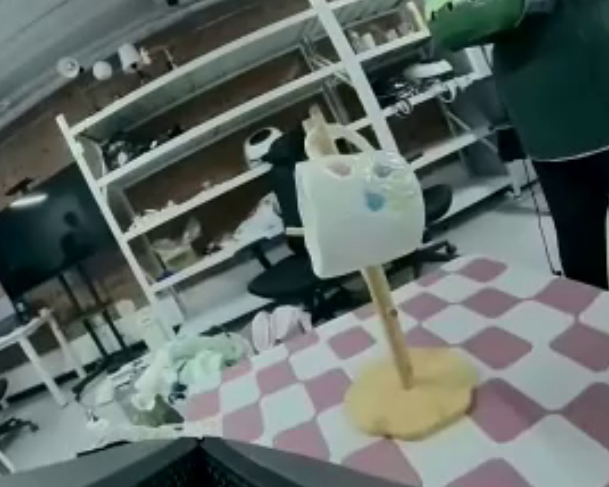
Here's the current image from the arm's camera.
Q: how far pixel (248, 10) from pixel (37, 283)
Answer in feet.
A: 9.5
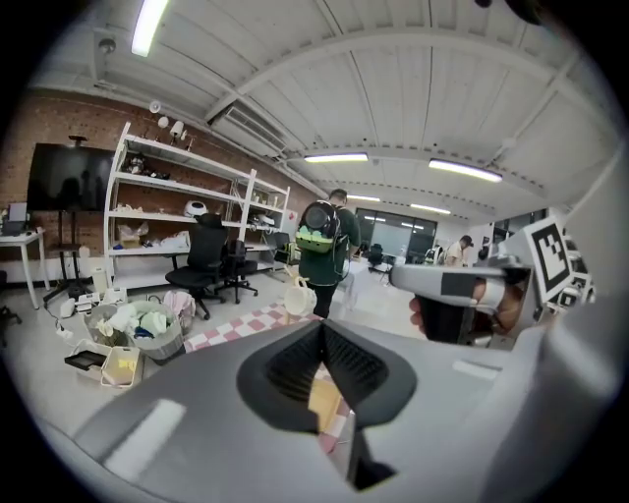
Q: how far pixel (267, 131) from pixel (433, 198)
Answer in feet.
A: 14.2
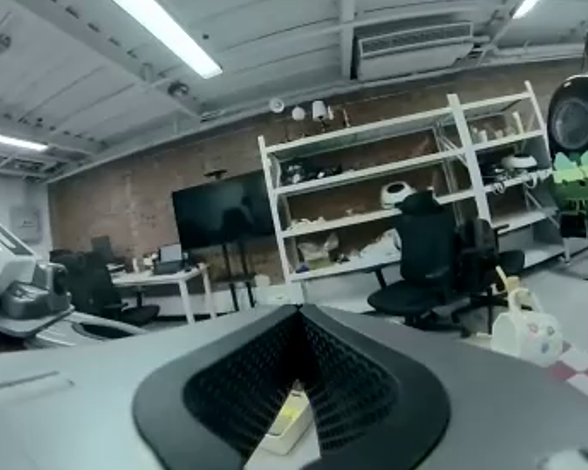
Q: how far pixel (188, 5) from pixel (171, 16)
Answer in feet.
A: 1.5
